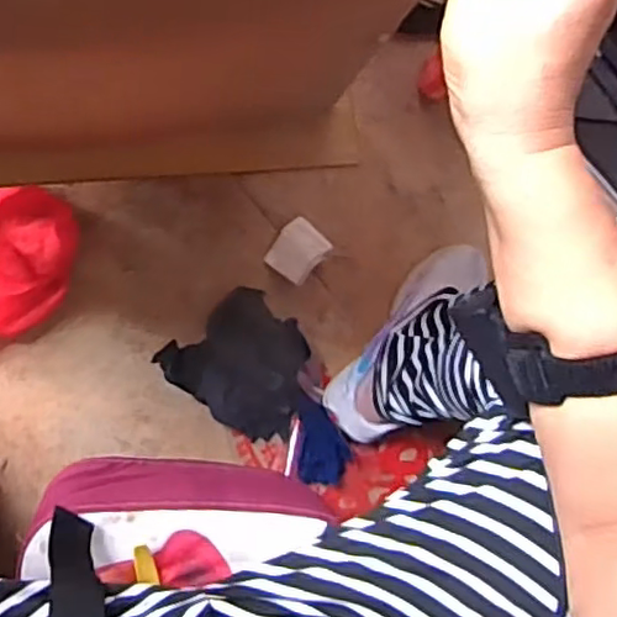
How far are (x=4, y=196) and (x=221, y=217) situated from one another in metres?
0.237

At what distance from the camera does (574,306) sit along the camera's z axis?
349 millimetres

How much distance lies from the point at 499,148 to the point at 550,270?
0.192 feet

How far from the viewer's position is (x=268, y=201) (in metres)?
0.842

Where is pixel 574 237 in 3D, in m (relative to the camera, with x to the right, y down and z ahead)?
(0.112, -0.031, 0.346)

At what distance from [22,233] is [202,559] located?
41.1 cm

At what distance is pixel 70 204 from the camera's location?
77.9 cm

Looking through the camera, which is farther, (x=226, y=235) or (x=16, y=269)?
(x=226, y=235)

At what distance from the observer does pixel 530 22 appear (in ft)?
1.070

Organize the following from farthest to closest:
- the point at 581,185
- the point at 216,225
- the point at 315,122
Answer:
1. the point at 216,225
2. the point at 315,122
3. the point at 581,185

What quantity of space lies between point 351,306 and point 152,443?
0.277 metres

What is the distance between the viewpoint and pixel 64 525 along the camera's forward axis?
1.600 ft

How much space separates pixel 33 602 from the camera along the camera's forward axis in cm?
40.4

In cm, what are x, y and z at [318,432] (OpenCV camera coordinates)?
(0.8, 13.7, 84.2)

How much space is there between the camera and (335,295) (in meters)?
0.887

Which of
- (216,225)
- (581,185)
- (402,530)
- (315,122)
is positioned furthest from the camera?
(216,225)

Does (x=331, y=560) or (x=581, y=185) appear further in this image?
(x=331, y=560)

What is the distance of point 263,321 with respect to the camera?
793mm

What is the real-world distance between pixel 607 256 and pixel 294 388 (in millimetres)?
505

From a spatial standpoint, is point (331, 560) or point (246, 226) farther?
point (246, 226)

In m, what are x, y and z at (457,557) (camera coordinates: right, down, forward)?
(0.082, 0.141, 0.445)

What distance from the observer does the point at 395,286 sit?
2.926 ft

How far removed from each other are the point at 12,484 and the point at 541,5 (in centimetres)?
67.4
